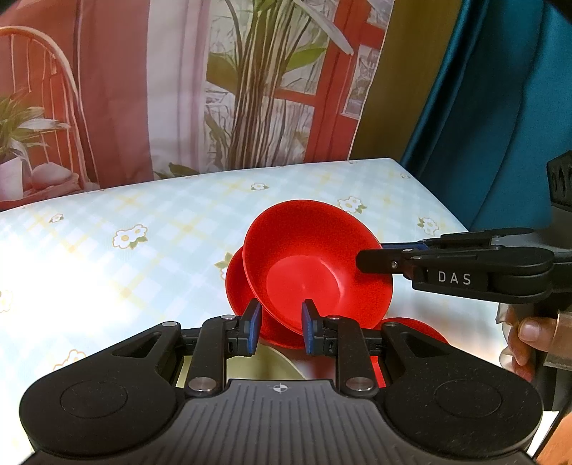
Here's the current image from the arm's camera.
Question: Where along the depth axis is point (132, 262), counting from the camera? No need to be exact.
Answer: Roughly 26 cm from the viewpoint.

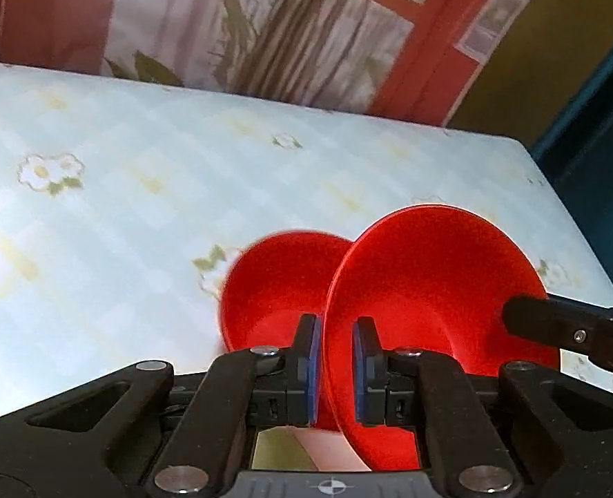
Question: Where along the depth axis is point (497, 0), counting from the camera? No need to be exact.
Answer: Roughly 47 cm from the viewpoint.

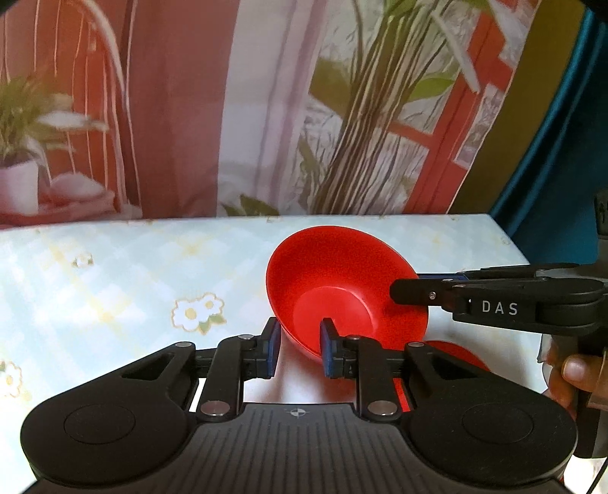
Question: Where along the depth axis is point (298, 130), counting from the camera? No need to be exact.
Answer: Roughly 32 cm from the viewpoint.

